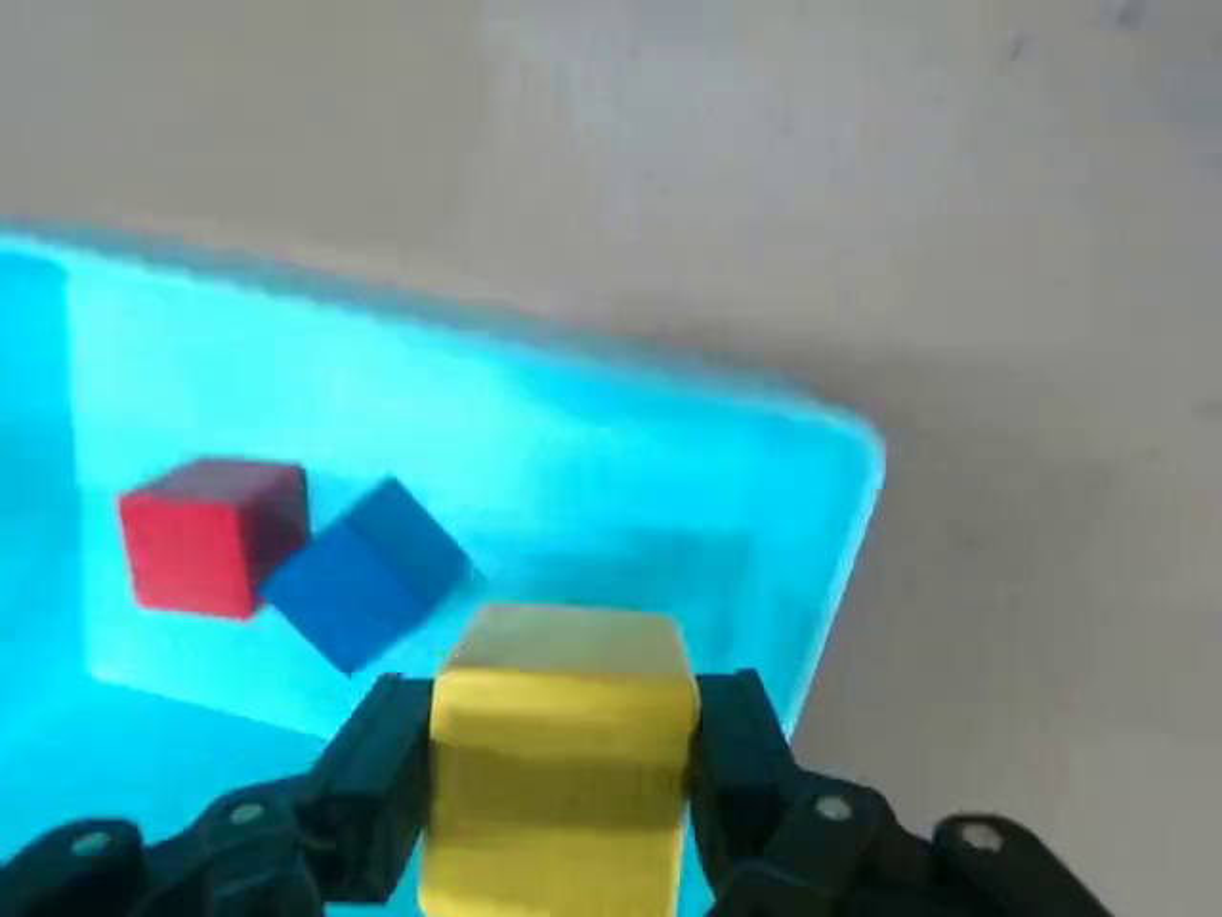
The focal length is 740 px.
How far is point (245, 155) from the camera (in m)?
0.279
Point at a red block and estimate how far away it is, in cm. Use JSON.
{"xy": [210, 530], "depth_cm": 26.8}
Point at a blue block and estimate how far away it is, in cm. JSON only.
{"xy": [379, 568], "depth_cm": 27.1}
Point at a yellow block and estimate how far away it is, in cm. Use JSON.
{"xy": [566, 707], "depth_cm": 12.3}
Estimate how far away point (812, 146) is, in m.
0.255
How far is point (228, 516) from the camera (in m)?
0.266
